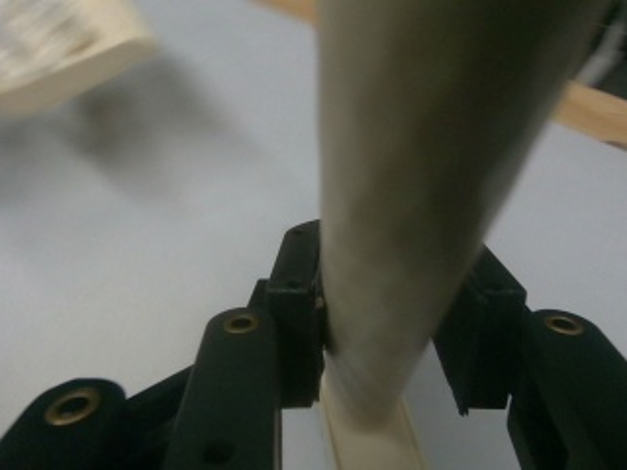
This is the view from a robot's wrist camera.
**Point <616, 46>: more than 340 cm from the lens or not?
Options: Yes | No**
No

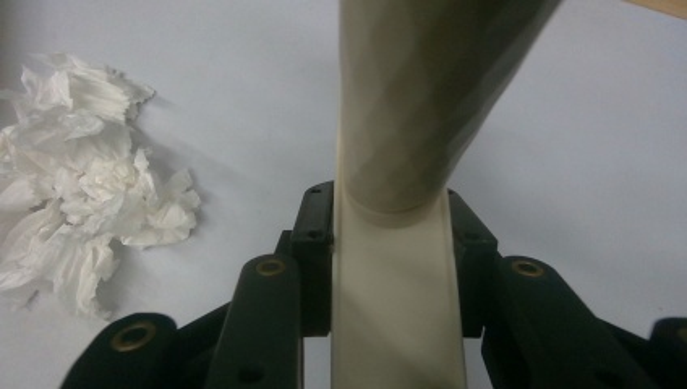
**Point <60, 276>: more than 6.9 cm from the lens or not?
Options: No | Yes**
Yes

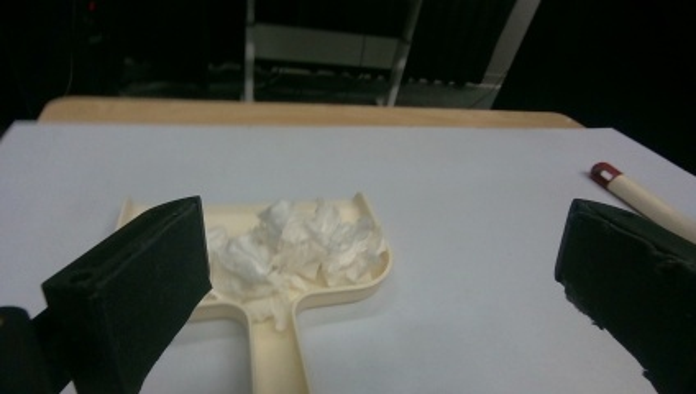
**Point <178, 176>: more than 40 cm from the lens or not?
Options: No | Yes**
No

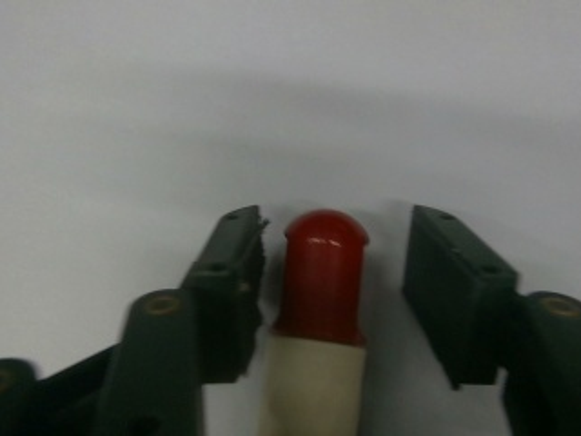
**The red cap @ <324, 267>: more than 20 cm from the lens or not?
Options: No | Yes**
No

